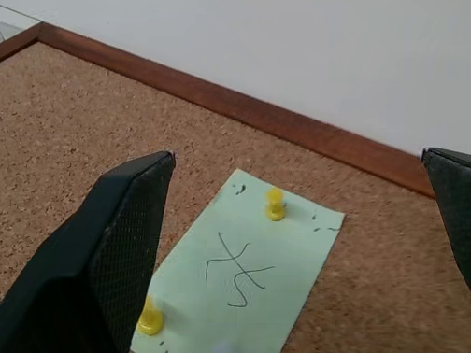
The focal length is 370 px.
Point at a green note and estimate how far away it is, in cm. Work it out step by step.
Position in the image: (233, 285)
Edge pixels: (172, 250), (299, 312)
Size in pixels = sqrt((299 - 172)**2 + (312 - 250)**2) = 141 px
Physical size ~ 5.0 cm
Depth = focal length * physical size / size in pixels = 370 * 5.0 / 141 = 13.1 cm
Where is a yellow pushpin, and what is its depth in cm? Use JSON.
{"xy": [274, 196], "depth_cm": 13.5}
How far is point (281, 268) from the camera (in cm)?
12.7
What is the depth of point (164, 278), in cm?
12.6
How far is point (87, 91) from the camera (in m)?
0.21
